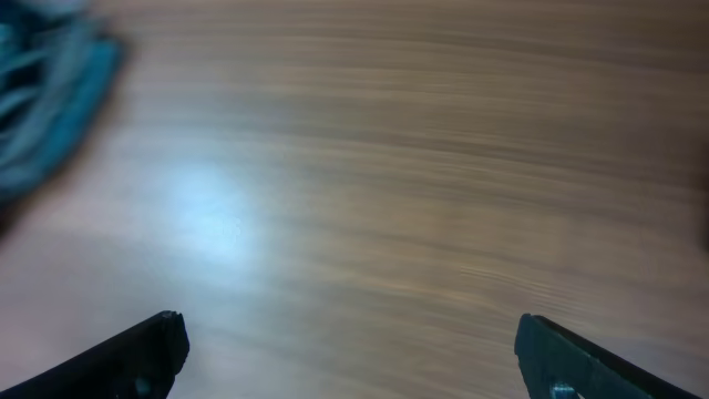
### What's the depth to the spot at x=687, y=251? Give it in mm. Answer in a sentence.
It's 305 millimeters away.

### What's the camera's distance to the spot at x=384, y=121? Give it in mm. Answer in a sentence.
The depth is 391 millimeters.

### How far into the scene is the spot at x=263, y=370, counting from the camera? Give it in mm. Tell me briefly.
344 millimeters, roughly.

